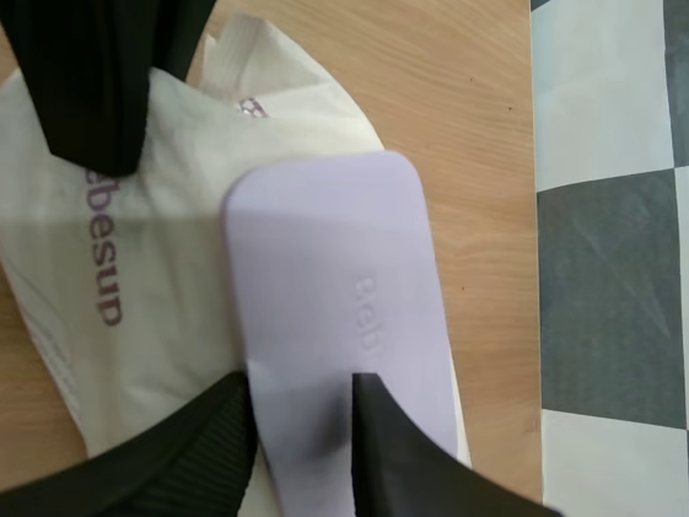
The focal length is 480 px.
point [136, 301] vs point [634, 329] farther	Point [634, 329].
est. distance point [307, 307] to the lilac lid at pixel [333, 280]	10 mm.
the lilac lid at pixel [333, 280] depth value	124 mm.
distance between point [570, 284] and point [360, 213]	250 mm.
